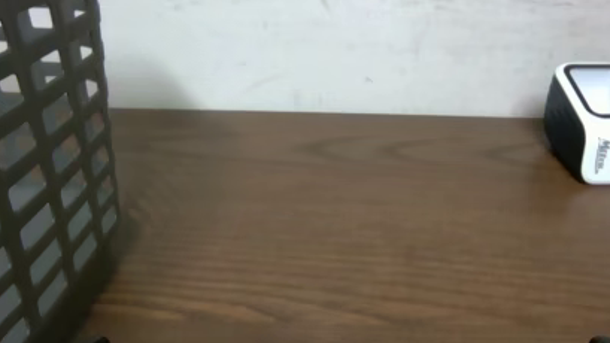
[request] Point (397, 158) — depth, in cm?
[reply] 51 centimeters.
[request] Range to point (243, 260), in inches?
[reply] 15 inches.
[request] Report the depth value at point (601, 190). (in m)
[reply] 0.45 meters.
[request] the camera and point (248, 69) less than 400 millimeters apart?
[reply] No.
